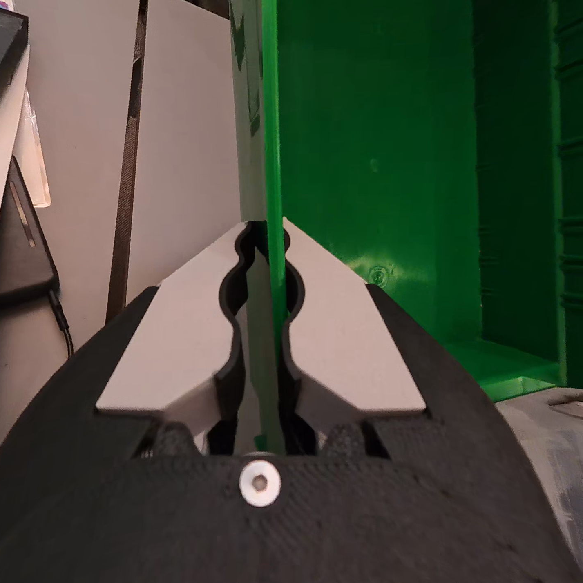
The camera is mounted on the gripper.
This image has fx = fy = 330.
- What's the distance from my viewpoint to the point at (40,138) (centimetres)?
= 27.7
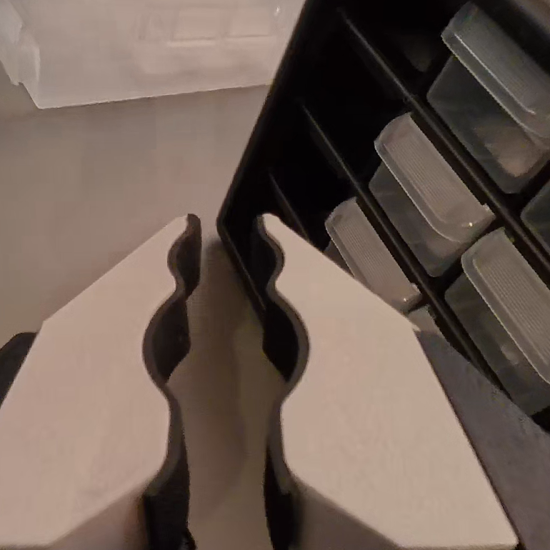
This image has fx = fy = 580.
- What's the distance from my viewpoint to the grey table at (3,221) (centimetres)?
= 31.4
